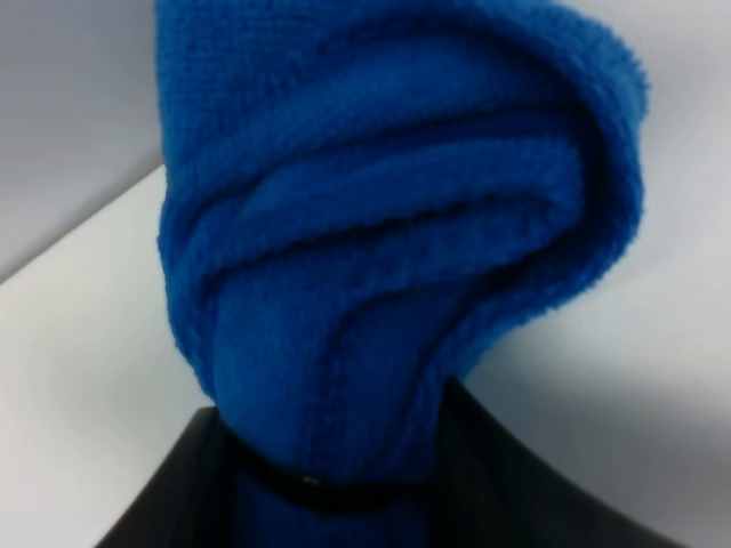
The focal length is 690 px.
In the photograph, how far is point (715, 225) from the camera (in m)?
0.122

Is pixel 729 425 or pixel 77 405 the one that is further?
pixel 77 405

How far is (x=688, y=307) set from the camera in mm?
124

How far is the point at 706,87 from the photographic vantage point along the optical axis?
0.122 metres

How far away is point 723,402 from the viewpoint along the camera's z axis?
0.122 m

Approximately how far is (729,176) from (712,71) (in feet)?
0.061

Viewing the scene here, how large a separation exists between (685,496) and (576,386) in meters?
0.026

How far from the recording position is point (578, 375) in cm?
13.3

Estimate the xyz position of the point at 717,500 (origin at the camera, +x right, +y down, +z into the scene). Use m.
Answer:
(0.062, 0.039, 0.121)

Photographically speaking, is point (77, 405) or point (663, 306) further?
point (77, 405)

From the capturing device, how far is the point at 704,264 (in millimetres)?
123

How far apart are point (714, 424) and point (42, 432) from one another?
0.191 meters

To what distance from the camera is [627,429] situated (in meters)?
0.129

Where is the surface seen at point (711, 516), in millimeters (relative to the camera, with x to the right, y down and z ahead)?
(61, 42, 121)

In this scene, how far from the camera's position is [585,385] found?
13.3 centimetres

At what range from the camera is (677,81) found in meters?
0.124

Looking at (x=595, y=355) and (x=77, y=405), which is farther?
(x=77, y=405)

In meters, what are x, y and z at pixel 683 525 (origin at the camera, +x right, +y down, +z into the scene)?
(0.057, 0.044, 0.123)
